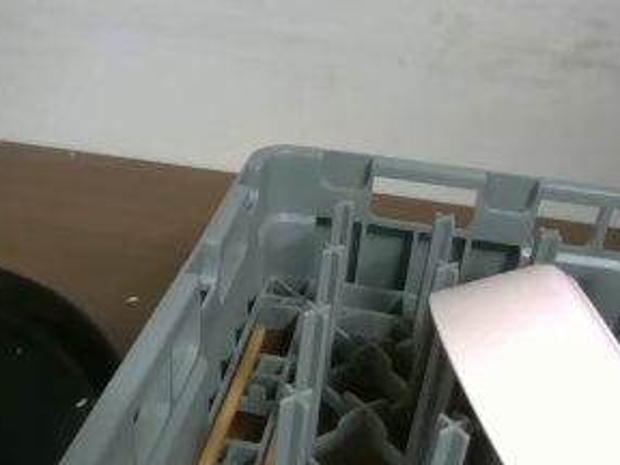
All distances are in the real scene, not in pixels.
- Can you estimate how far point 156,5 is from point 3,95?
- About 18.1 centimeters
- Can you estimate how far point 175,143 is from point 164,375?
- About 41.9 centimeters
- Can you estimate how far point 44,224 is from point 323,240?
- About 23.0 centimeters
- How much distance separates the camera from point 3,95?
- About 64.8 centimeters
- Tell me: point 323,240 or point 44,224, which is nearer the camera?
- Point 323,240
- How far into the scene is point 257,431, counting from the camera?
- About 33.7 centimeters
